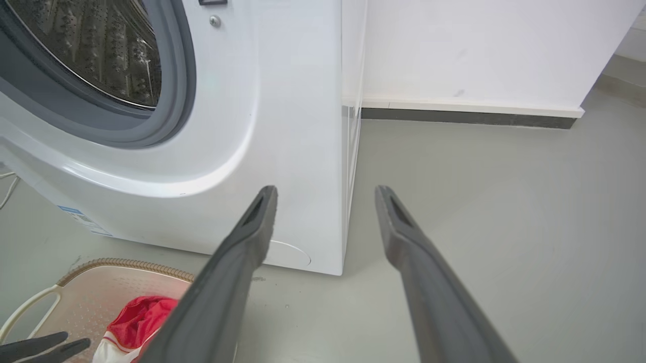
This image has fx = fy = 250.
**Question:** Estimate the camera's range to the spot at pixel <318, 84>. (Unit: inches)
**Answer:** 8in.

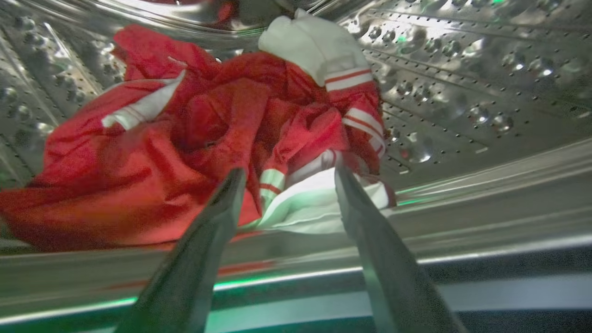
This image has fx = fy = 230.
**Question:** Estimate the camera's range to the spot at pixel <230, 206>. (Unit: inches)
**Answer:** 4in.

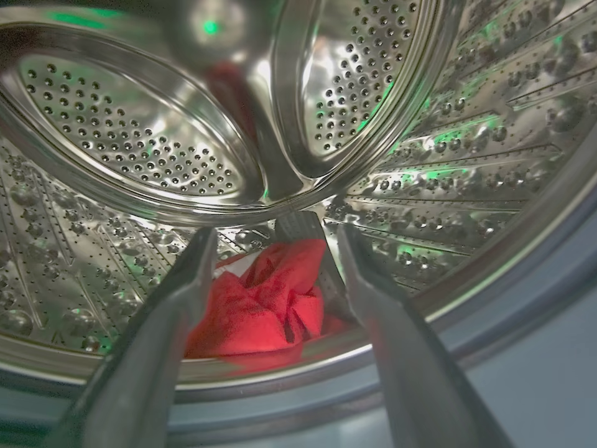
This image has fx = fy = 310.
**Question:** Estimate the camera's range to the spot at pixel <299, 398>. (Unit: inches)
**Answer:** 8in.

